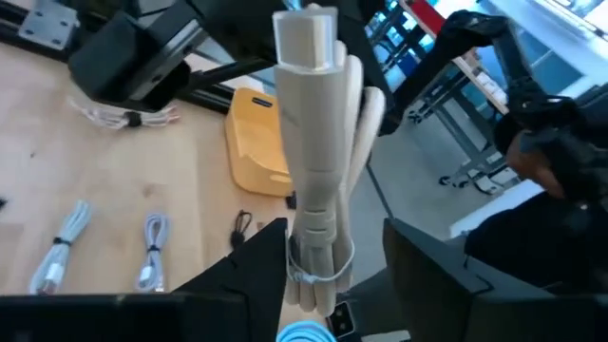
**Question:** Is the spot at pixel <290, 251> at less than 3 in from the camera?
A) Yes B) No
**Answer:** B

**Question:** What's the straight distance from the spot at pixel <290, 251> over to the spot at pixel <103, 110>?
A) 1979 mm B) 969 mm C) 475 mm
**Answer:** C

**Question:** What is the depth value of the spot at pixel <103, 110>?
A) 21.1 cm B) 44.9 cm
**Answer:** B

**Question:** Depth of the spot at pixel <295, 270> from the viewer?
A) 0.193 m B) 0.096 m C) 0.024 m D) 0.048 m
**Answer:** B

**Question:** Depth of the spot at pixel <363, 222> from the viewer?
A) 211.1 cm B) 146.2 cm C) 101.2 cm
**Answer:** A

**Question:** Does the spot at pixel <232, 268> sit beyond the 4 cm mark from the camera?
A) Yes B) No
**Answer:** A

